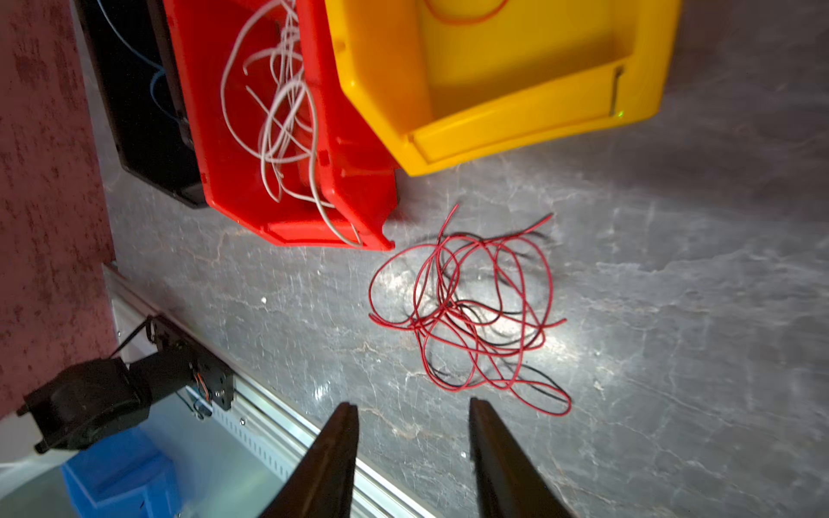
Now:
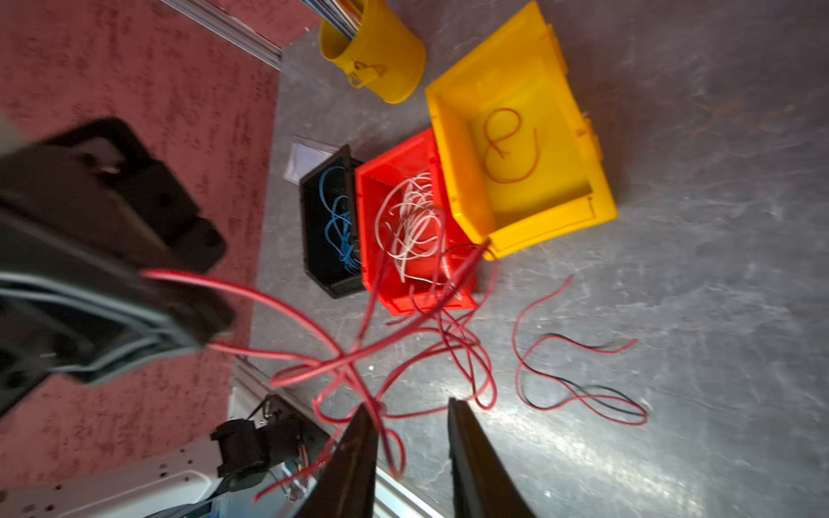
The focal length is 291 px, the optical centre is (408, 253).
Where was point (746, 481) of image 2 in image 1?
[692, 479]
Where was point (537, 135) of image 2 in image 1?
out of view
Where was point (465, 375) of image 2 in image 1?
[381, 325]
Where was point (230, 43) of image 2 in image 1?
out of view
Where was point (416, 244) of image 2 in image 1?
[307, 130]
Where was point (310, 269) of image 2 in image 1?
[132, 164]
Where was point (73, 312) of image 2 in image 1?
moved
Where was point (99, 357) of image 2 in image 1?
moved
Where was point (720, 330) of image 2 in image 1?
[739, 316]
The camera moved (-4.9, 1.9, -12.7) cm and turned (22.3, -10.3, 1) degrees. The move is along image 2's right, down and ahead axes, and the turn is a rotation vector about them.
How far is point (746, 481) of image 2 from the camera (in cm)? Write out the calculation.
Match in image 1: (692, 479)
Lens distortion: small, but non-square pixels can throw off triangulation
Depth by eye ≈ 20.7 cm
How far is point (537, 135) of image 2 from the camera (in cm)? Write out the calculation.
Match in image 1: out of view, so can't triangulate
Depth by eye ≈ 31.2 cm
